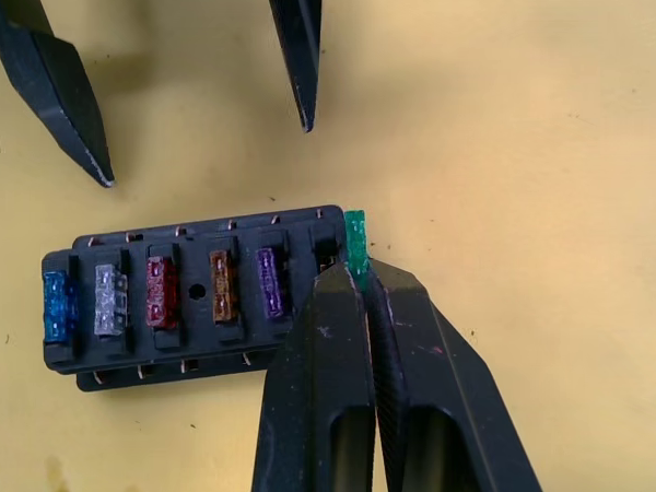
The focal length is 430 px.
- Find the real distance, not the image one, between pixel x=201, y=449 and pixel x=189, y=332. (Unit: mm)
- Looks like 44 millimetres.
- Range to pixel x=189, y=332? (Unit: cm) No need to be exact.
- About 12 centimetres.
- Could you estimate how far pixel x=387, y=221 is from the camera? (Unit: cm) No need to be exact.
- Close to 15 centimetres.
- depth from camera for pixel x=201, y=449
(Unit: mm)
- The camera is 139 millimetres from pixel x=201, y=449.
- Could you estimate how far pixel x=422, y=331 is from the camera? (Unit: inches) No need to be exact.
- About 3 inches from the camera.
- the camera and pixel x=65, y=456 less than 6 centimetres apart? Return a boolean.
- False
